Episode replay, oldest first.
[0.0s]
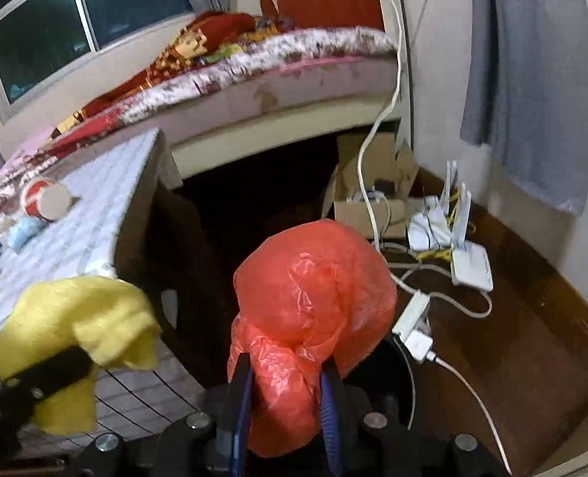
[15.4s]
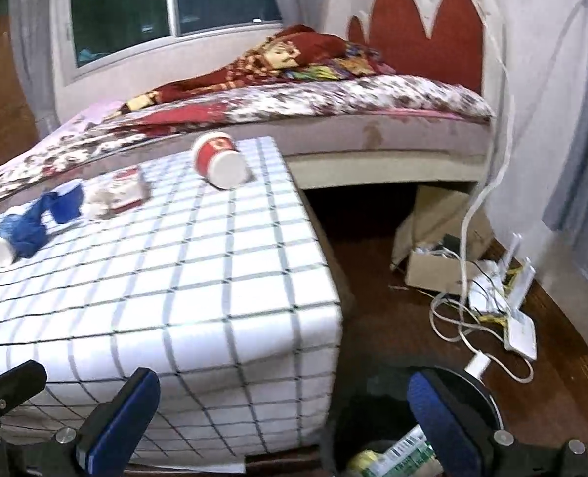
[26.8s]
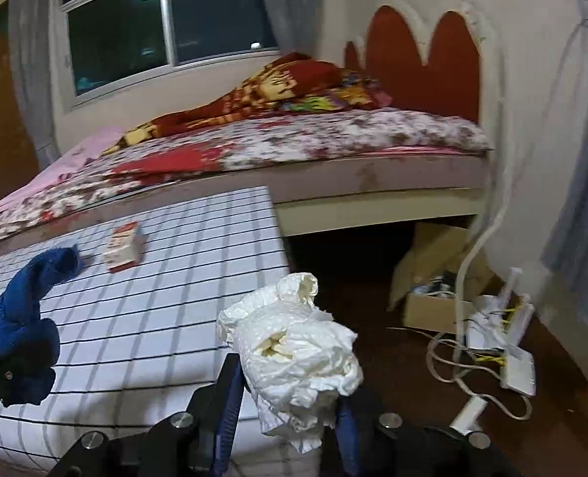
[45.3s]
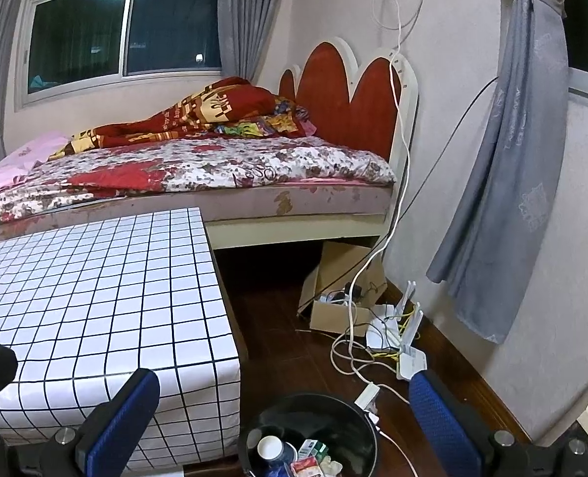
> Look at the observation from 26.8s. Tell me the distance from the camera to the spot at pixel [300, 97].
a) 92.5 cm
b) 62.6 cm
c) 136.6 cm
c) 136.6 cm
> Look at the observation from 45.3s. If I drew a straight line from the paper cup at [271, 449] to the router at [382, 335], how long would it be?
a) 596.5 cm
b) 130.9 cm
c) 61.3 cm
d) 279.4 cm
c) 61.3 cm
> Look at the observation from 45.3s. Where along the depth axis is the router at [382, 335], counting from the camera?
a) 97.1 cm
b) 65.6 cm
a) 97.1 cm
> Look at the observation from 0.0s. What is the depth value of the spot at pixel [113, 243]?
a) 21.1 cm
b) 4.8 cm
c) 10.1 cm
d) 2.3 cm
a) 21.1 cm
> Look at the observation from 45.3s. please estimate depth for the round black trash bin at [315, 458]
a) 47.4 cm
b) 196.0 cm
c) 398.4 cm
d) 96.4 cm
a) 47.4 cm
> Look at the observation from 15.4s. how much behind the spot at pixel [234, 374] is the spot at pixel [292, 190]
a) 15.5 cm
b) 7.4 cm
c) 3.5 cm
a) 15.5 cm
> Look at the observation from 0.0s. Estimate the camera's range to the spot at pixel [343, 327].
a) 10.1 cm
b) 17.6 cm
a) 10.1 cm
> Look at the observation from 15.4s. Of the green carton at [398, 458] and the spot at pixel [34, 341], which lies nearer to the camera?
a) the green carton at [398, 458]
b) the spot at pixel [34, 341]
b) the spot at pixel [34, 341]
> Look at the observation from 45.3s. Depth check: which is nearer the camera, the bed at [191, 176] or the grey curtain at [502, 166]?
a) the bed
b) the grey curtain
b) the grey curtain
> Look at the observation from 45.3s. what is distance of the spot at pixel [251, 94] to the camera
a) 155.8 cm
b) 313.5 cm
a) 155.8 cm
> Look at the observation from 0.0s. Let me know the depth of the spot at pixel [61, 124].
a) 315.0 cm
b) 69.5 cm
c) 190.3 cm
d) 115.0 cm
d) 115.0 cm
